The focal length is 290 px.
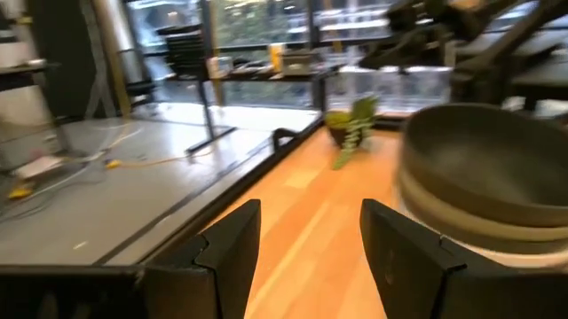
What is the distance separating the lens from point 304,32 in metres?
3.346

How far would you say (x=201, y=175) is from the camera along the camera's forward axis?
8.070 feet

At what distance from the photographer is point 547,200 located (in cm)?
23.8

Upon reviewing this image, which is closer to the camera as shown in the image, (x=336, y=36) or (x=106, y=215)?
(x=106, y=215)

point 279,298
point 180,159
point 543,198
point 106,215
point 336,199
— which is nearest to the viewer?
point 543,198

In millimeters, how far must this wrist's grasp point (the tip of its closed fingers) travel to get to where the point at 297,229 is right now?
329

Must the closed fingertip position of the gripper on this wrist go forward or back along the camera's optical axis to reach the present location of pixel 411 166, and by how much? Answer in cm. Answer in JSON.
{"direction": "forward", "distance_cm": 11.5}

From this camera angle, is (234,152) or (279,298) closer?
(279,298)

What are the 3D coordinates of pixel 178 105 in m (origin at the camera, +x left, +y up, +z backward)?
(1.547, 0.808, -4.111)

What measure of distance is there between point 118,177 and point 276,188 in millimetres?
2516

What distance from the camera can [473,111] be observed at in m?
0.281

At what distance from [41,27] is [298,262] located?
4.479 metres

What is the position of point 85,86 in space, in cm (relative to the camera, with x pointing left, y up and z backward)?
(258.2, 97.5, -365.3)

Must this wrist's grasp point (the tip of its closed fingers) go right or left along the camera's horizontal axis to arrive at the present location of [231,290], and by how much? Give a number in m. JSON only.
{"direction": "left", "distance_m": 0.023}

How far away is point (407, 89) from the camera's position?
3015mm

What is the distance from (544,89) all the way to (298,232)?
0.883m

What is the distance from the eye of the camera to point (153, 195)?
223.9 cm

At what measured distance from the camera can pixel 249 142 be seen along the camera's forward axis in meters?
3.049

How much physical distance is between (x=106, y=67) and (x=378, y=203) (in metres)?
4.495

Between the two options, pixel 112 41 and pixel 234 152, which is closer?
pixel 234 152

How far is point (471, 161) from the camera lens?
11.11 inches

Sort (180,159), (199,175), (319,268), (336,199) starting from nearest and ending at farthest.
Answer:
(319,268) < (336,199) < (199,175) < (180,159)

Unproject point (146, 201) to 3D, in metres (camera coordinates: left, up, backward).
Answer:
(1.058, -0.299, -2.165)

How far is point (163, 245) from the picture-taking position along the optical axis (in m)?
0.401

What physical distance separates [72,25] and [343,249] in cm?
436.2

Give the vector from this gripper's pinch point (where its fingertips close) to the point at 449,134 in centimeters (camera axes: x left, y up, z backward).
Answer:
(-15.4, 4.7, -17.8)

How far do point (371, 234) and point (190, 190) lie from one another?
7.520ft
